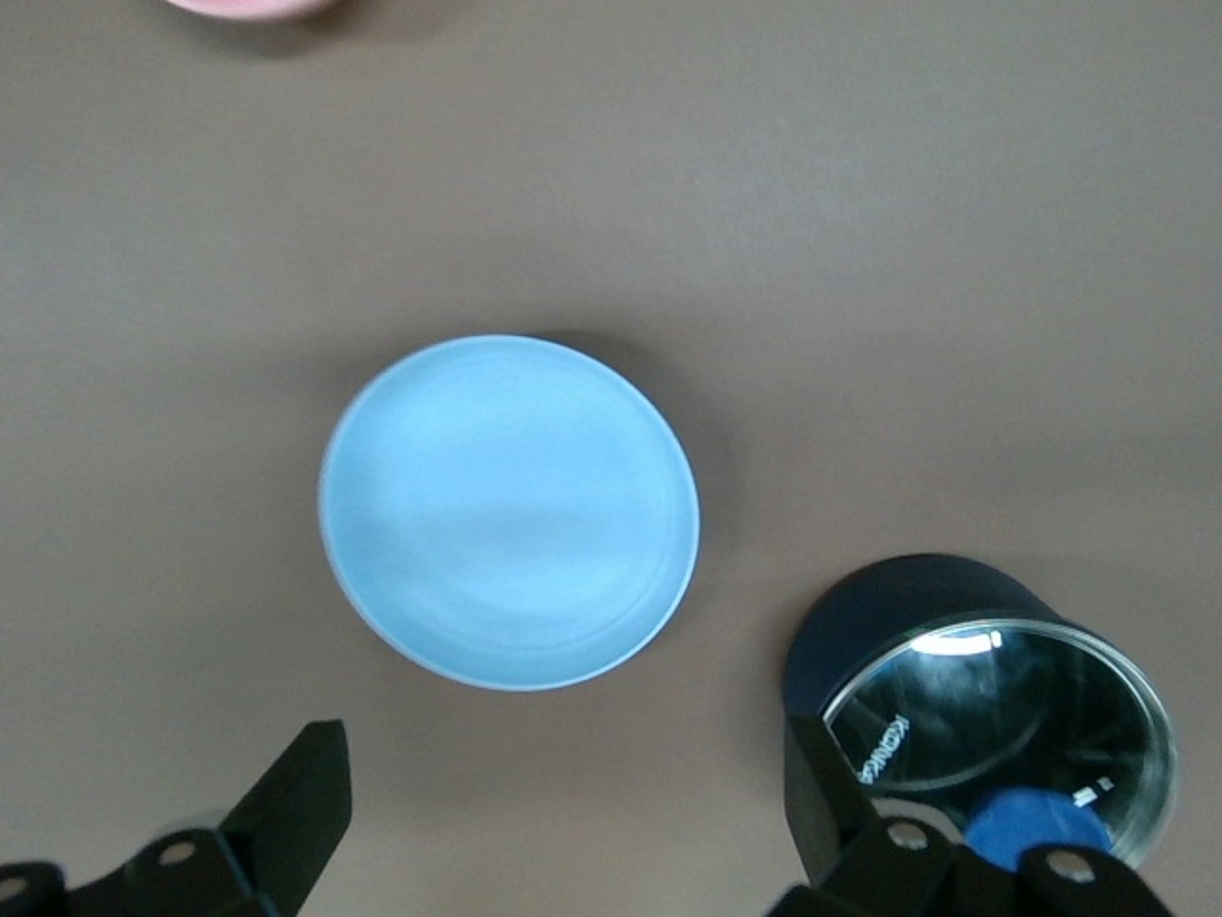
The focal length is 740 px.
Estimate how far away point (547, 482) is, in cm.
40.8
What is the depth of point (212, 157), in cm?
37.4
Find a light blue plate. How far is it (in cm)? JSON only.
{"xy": [510, 514], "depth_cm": 41.5}
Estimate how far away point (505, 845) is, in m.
0.48
